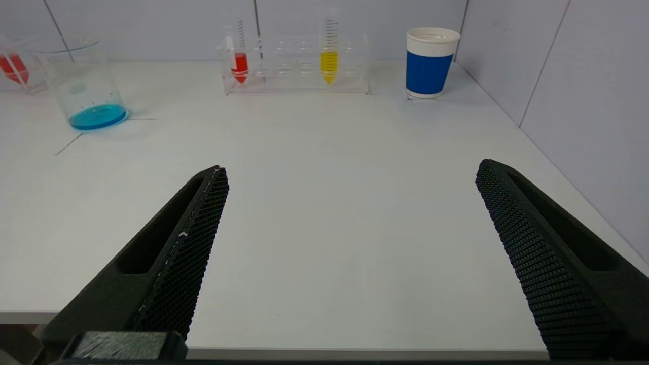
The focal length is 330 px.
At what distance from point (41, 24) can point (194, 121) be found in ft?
1.54

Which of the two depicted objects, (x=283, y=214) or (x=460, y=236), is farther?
(x=283, y=214)

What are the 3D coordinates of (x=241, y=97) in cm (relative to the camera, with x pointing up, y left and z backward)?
(14.5, 13.9, -53.5)

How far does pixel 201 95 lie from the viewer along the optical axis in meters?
0.54

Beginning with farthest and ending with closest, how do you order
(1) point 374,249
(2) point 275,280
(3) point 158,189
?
1. (3) point 158,189
2. (1) point 374,249
3. (2) point 275,280

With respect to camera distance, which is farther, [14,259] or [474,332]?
[14,259]

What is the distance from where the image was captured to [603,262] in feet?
0.26

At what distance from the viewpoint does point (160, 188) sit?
35.0 centimetres

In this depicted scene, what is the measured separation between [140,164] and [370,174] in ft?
0.88

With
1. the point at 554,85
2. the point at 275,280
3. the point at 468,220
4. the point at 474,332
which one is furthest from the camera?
the point at 554,85

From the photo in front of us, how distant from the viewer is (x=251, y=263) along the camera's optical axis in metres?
0.27

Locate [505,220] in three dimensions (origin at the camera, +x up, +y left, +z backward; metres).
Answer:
(-0.011, -0.058, -0.106)

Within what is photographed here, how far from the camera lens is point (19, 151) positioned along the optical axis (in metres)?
0.41

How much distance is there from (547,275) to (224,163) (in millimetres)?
350

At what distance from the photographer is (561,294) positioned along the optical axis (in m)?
0.08

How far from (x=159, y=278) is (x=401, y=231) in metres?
0.25

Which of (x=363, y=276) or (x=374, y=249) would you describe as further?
(x=374, y=249)

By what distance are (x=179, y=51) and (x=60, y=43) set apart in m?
0.25

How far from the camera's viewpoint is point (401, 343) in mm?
217

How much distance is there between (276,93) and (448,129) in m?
0.28

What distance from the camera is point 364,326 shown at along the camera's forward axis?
8.95 inches

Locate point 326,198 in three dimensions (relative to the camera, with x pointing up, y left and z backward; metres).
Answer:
(-0.012, 0.000, -0.335)

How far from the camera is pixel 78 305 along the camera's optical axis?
69 mm
